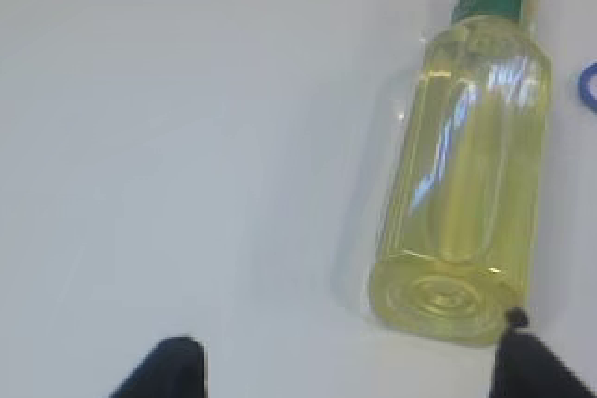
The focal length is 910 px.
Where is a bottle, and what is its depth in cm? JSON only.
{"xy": [451, 267], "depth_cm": 34.4}
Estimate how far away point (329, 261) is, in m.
0.403
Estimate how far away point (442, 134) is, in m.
0.378
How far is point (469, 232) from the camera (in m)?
0.352
